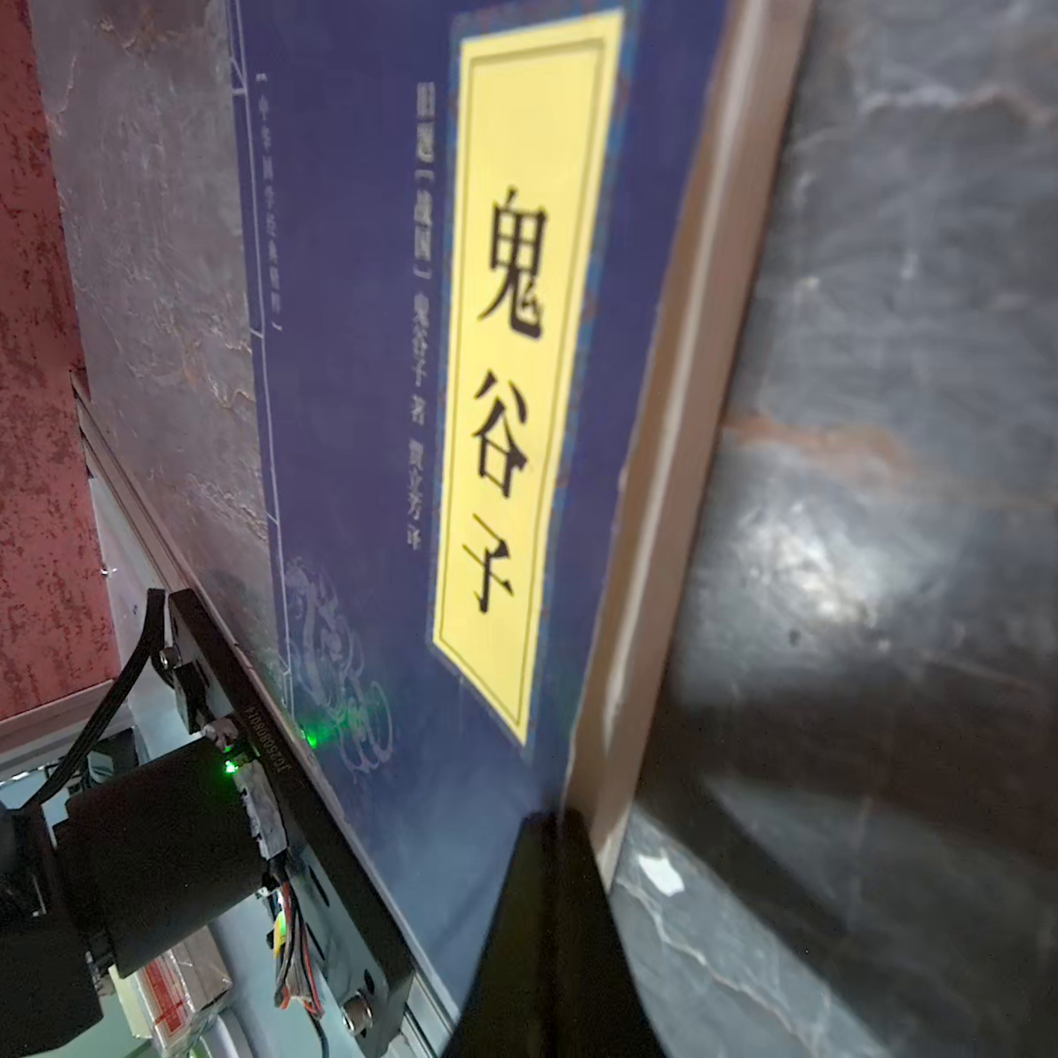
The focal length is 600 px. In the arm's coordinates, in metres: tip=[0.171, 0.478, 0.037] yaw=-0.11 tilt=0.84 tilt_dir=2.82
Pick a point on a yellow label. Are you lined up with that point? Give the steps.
Yellow label: at (538, 75)
Spot straight below the gripper: (601, 799)
Error right in the image ≈ -0.006 m
Error up in the image ≈ 0.102 m
Image right, in the arm's axes = (cos(yaw), sin(yaw)) = (cos(-0.11), sin(-0.11)) = (0.994, -0.110)
Image up, in the arm's axes = (-sin(yaw), cos(yaw)) = (0.110, 0.994)
Move = error right * image right + error up * image up = -0.006 * (0.994, -0.110) + 0.102 * (0.110, 0.994) = (0.005, 0.102) m
Target = tip + move = (0.171, 0.478) + (0.005, 0.102) = (0.176, 0.580) m
Distance to move = sqrt(0.005^2 + 0.102^2) = 0.102 m
Lined up (within 0.02 m)? 0.102 >= 0.02, so no
